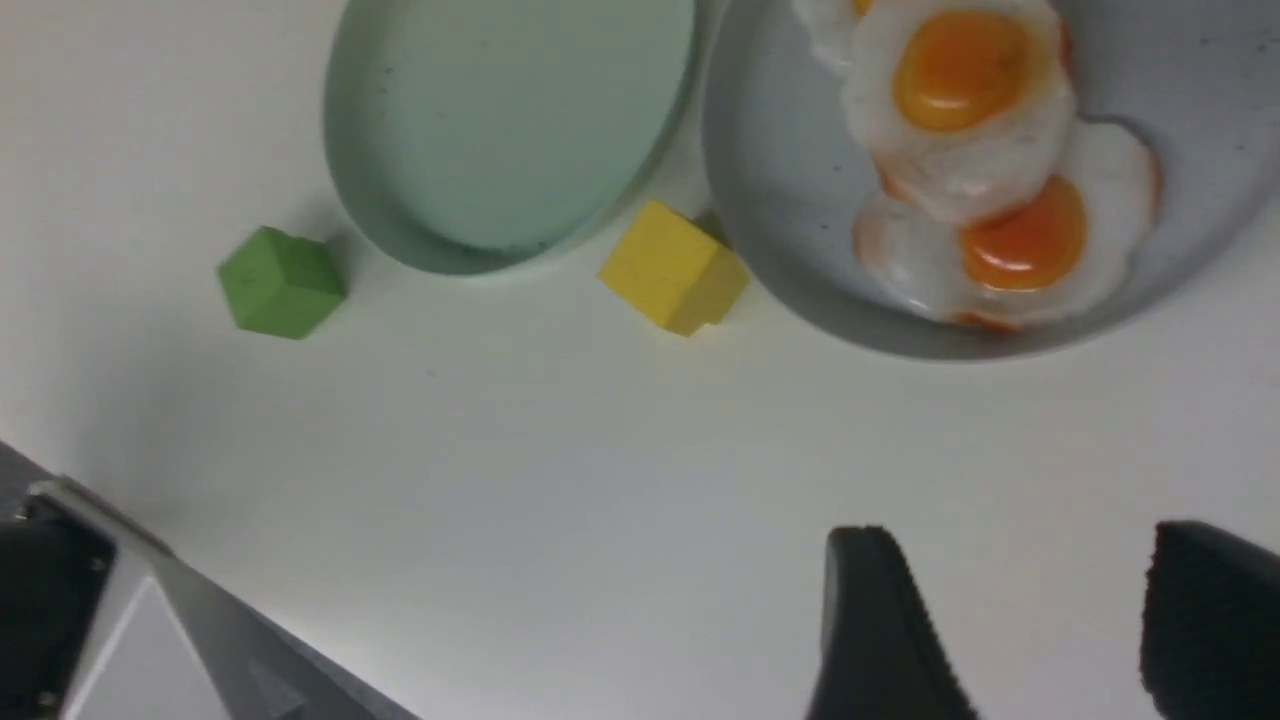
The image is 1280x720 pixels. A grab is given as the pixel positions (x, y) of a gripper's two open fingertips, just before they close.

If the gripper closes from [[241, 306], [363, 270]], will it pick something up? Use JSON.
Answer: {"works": true}

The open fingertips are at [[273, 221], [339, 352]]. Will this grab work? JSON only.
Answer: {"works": true}

